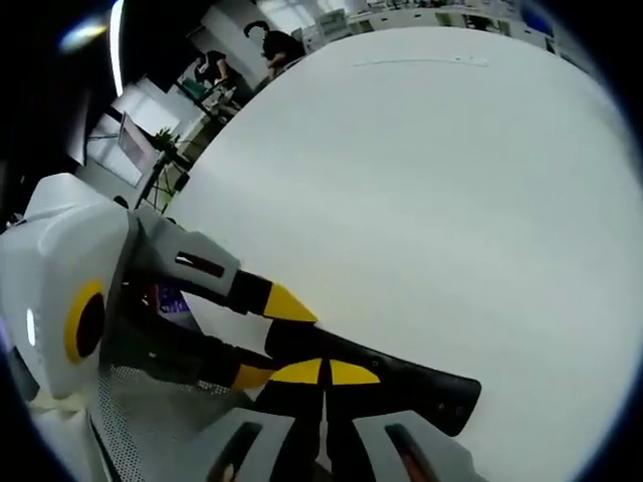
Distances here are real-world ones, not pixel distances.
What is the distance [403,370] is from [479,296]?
0.07 m

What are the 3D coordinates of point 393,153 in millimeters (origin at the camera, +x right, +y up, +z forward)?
(68, 101, 179)

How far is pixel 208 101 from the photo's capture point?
138.6 cm

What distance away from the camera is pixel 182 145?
139.9cm

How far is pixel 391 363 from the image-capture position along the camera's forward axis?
0.370 ft

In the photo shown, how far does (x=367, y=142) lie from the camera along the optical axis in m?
0.20

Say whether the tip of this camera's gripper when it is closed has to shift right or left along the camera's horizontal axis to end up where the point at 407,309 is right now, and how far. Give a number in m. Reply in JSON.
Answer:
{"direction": "right", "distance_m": 0.043}

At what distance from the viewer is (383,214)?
16.1 cm

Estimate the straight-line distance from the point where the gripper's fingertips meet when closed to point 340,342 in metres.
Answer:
0.005

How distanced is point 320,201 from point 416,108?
16.7 centimetres

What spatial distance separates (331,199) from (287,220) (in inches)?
1.97

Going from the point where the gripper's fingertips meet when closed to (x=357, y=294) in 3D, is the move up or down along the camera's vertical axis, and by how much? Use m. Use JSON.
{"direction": "up", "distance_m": 0.029}

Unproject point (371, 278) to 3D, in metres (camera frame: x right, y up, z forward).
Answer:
(0.034, -0.015, 0.147)

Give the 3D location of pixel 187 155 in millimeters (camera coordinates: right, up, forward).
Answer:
(-1260, 952, 1497)

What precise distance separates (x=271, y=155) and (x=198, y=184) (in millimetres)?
269

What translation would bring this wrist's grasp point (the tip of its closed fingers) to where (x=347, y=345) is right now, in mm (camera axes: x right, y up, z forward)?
(4, -3, 2)

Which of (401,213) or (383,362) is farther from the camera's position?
(401,213)

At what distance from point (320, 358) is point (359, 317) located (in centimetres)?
4.8

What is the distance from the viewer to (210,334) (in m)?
0.21

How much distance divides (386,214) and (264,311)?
0.377 ft

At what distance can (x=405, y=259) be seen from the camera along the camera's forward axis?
0.14 m

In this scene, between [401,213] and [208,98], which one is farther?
[208,98]

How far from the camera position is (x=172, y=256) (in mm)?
90

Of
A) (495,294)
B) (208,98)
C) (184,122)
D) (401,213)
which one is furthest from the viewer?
(184,122)

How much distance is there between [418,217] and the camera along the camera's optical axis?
0.478ft

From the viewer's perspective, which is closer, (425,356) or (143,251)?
(143,251)

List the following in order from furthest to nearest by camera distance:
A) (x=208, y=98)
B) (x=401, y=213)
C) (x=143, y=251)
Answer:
(x=208, y=98) → (x=401, y=213) → (x=143, y=251)
